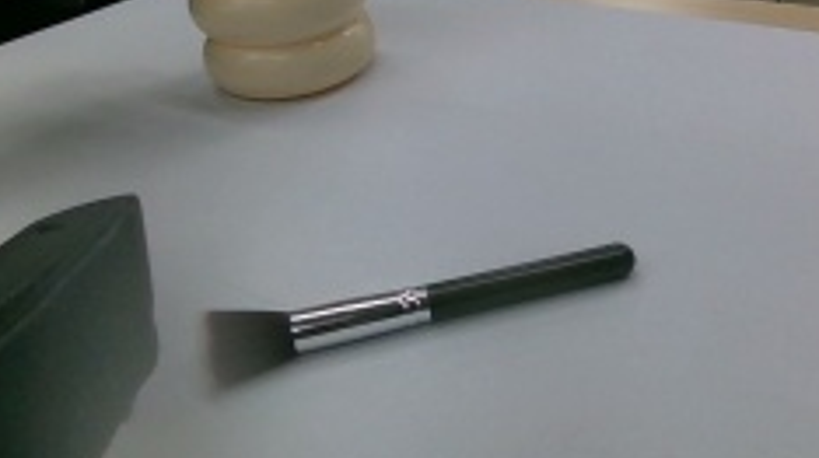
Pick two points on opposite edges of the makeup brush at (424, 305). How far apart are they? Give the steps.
True span ≈ 14.3 cm
Opposite edges: (211, 341), (628, 271)
Span in the image = √((628 − 211)² + (341 − 271)²) = 423 px
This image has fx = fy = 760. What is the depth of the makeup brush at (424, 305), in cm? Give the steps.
Distance = focal length × true span / span in the image = 760 × 14.3 / 423 = 25.7 cm
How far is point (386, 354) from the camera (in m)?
0.244
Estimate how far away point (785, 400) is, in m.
0.210
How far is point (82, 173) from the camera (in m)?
0.380
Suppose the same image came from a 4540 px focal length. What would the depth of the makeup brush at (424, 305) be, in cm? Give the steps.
Distance = focal length × true span / span in the image = 4540 × 14.3 / 423 = 153.5 cm
